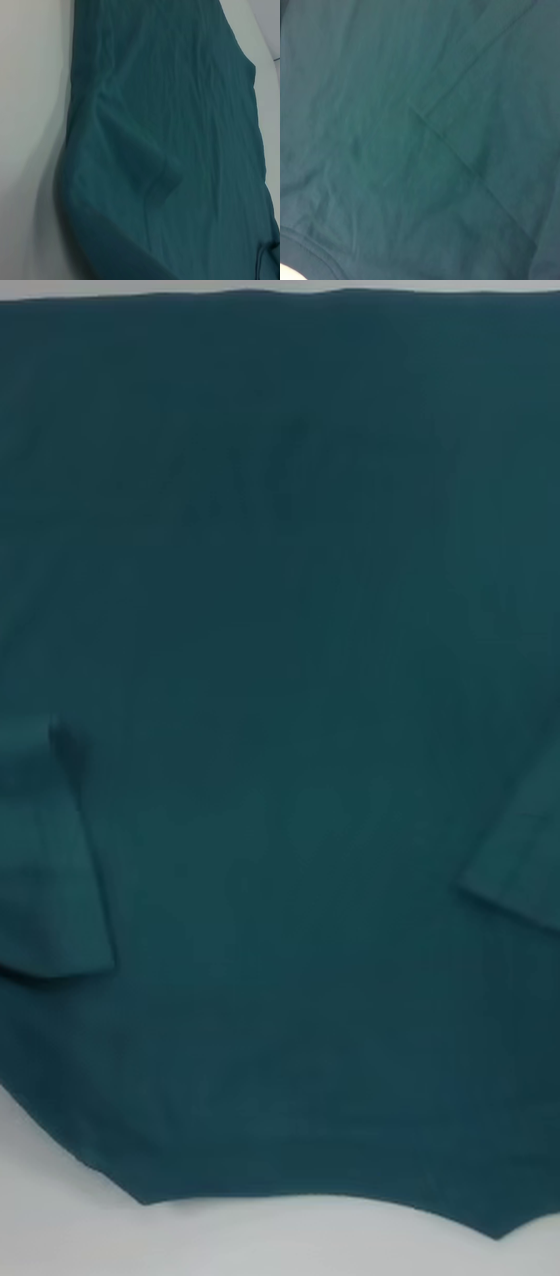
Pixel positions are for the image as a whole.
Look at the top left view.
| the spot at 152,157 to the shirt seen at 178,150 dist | 3.8 inches |
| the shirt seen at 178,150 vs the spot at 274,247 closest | the shirt seen at 178,150 |
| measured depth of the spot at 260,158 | 26.5 inches |
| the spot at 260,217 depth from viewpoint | 22.8 inches |
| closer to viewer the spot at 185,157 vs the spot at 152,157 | the spot at 152,157 |
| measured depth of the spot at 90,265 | 8.9 inches |
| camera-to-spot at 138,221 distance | 11.1 inches |
